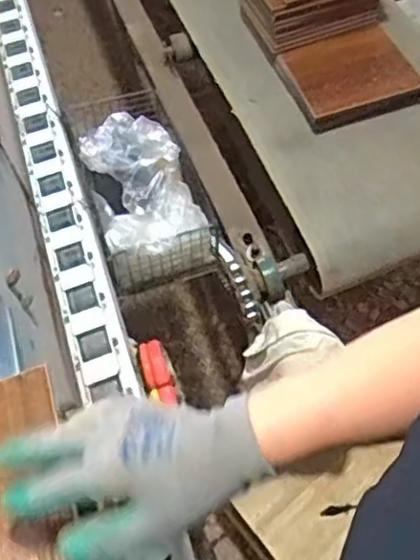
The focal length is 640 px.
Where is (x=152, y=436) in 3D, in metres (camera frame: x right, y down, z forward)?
(-0.037, 0.100, 0.444)

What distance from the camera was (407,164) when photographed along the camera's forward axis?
0.883 m

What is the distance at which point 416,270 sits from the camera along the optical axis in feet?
5.265

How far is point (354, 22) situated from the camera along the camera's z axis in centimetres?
101.0

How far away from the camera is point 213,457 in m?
0.434

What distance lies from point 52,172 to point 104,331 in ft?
0.657

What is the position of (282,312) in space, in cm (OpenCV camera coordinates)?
(10.1, 4.0, 89.7)

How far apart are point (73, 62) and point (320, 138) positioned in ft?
4.464

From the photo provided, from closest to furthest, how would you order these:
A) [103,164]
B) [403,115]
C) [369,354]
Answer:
[369,354]
[103,164]
[403,115]

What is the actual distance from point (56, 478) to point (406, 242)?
0.618 metres

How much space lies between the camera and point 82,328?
586mm

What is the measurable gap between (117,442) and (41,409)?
0.133m

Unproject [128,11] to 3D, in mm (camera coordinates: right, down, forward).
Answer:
(-159, -525, 1203)

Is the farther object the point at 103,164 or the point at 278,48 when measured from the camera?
the point at 278,48

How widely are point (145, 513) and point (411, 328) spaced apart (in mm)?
207

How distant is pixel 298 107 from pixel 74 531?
721 mm

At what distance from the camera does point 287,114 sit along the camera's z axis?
38.63 inches

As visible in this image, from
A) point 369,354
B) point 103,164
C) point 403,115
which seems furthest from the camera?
point 403,115

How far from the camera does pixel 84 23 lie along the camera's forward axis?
2094 mm

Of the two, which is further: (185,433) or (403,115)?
(403,115)

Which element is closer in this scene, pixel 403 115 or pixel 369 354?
pixel 369 354

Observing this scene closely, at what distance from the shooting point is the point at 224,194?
1.046m

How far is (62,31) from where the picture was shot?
2054 mm
